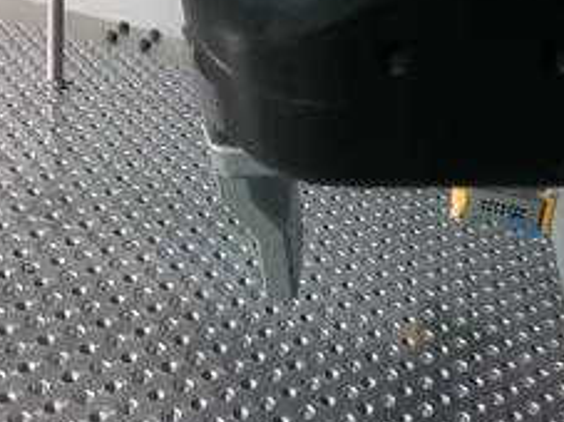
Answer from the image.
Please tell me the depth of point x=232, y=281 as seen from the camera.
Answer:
17.5 in.
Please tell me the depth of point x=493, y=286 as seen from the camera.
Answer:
19.1 in.
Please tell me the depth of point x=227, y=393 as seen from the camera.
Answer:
14.7 in.
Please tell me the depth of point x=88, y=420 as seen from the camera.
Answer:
13.6 in.
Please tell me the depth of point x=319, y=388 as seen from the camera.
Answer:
15.0 in.
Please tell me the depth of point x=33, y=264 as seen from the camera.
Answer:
17.0 in.
